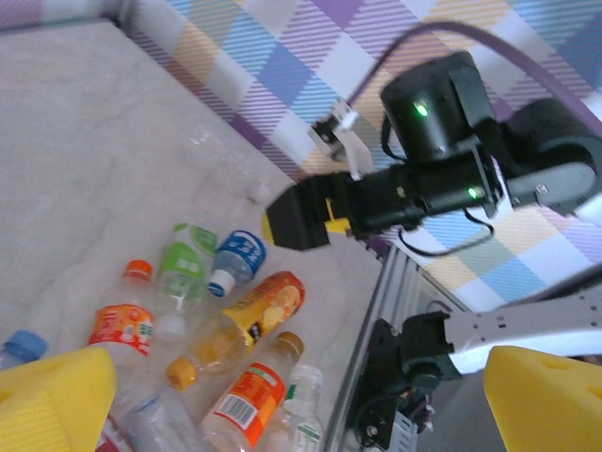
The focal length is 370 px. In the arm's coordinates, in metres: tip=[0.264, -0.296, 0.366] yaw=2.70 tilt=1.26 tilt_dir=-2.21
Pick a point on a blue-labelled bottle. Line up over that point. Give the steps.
Blue-labelled bottle: pixel (241, 253)
Spot straight below the gripper: below the image
Offset right in the image: about 0.087 m
Offset up in the image: about 0.262 m
Image right, in the arm's axes = (cos(yaw), sin(yaw)) = (cos(2.70), sin(2.70)) = (-0.904, 0.427)
Image up, in the arm's axes = (-sin(yaw), cos(yaw)) = (-0.427, -0.904)
Move = offset right * image right + offset up * image up = 0.087 * (-0.904, 0.427) + 0.262 * (-0.427, -0.904) = (-0.191, -0.200) m
New position = tip + move = (0.264, -0.296) + (-0.191, -0.200) = (0.073, -0.496) m
Length of the move = sqrt((-0.191)^2 + (-0.200)^2) = 0.277 m
Lined up to begin with (within 0.02 m)? 0.277 >= 0.02, so no
